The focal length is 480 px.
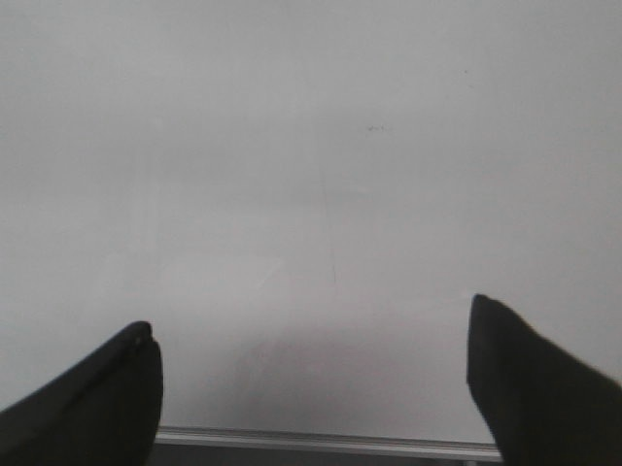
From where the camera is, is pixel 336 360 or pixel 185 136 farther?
pixel 336 360

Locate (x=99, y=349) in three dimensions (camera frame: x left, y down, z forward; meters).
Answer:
(0.042, 0.026, 0.098)

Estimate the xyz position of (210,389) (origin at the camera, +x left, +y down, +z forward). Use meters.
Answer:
(0.073, 0.126, 0.361)

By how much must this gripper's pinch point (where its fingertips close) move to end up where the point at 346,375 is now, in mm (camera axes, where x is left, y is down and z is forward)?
(-25, 79, 232)

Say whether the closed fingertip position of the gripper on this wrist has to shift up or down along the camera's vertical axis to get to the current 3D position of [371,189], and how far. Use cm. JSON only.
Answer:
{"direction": "up", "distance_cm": 5.1}

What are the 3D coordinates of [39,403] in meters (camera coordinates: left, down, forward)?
(0.044, 0.030, 0.079)

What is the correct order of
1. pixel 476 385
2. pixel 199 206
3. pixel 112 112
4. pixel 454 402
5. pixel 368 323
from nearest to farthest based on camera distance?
pixel 476 385 → pixel 112 112 → pixel 199 206 → pixel 368 323 → pixel 454 402

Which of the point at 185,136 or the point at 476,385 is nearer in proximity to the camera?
the point at 476,385

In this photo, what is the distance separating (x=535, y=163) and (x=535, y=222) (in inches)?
1.49

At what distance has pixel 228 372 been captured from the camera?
13.89 inches

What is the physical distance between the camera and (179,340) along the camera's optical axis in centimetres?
34.3

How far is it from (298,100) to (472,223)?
12.7cm

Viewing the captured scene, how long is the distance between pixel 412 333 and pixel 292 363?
89mm

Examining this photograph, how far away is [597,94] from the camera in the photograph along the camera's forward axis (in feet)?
0.824

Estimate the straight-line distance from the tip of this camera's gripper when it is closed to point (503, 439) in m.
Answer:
0.043

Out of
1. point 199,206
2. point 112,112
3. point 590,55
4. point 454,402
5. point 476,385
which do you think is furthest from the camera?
point 454,402

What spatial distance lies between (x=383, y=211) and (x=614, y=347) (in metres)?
0.188

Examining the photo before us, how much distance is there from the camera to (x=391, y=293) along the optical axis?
316 millimetres

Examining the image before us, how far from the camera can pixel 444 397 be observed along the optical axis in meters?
0.352

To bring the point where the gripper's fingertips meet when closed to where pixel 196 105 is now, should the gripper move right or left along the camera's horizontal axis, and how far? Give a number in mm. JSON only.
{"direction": "left", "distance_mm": 65}

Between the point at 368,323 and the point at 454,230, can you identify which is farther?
the point at 368,323

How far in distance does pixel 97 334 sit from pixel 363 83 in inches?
9.94

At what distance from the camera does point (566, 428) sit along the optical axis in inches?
3.06

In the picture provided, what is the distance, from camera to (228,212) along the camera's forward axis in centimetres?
29.6

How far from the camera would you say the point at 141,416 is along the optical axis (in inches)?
4.08

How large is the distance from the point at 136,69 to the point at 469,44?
0.175m

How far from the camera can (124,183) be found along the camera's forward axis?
0.291 metres
